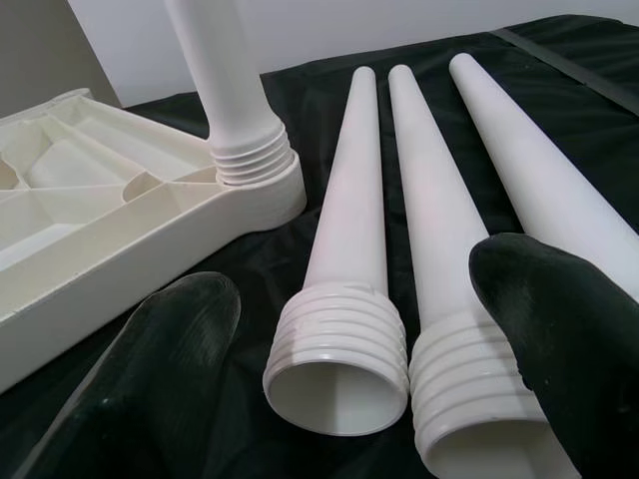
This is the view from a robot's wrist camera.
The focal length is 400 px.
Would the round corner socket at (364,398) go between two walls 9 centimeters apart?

Yes.

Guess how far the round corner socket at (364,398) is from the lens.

123 millimeters.

